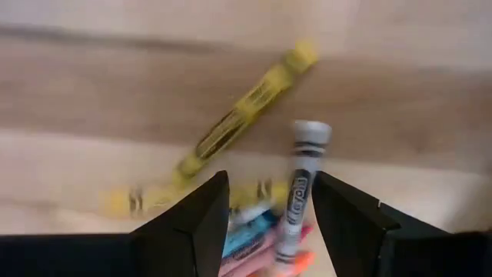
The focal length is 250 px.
Input: How far left or right of the fingertips is the grey crayon at column 299, row 188? (in meters)
Output: For the grey crayon at column 299, row 188: 0.01m to the right.
Input: Measure how far the yellow crayon at column 244, row 109 sits above or below the gripper's centerline in the wrist view. (in meters)
Output: 0.03m up.
